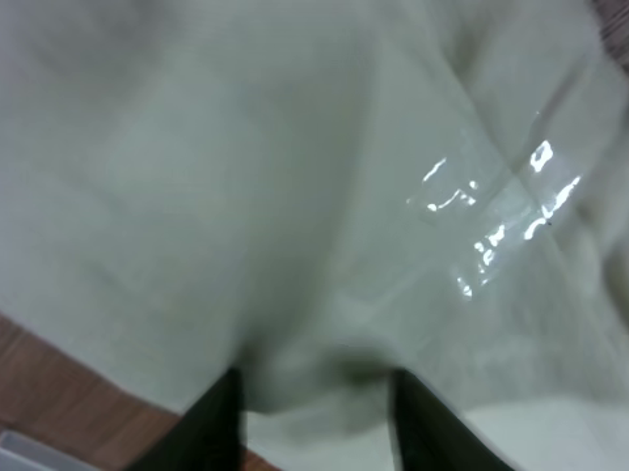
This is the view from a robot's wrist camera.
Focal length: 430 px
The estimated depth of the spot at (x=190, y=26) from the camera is 113 mm.
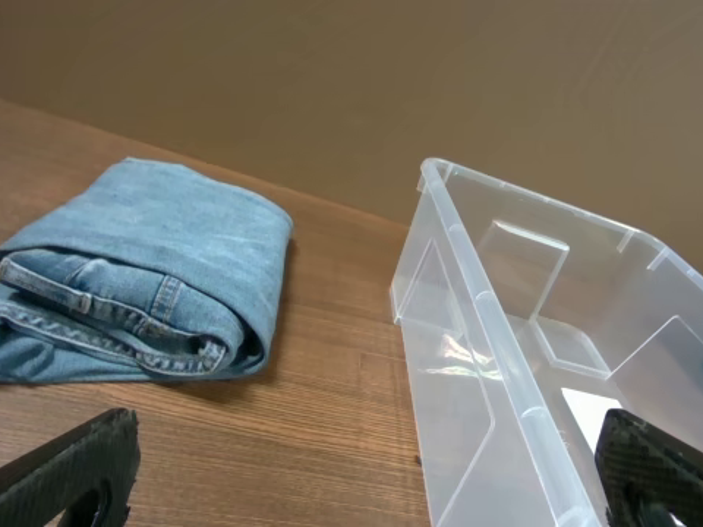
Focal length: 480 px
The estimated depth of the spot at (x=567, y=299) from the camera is 523 mm.
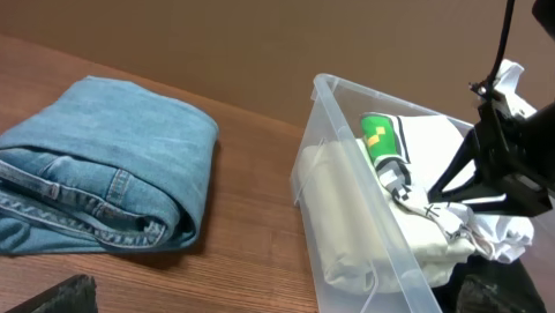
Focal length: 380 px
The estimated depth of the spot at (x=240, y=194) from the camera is 418 mm.
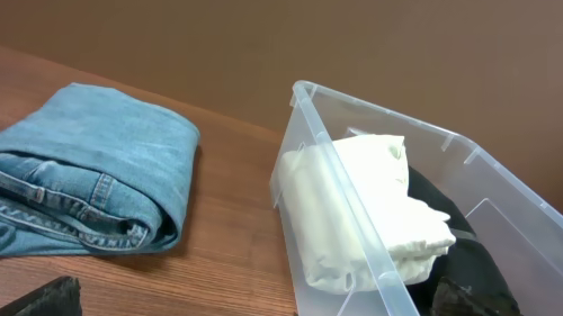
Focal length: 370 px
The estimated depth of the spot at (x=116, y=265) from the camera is 285 mm.
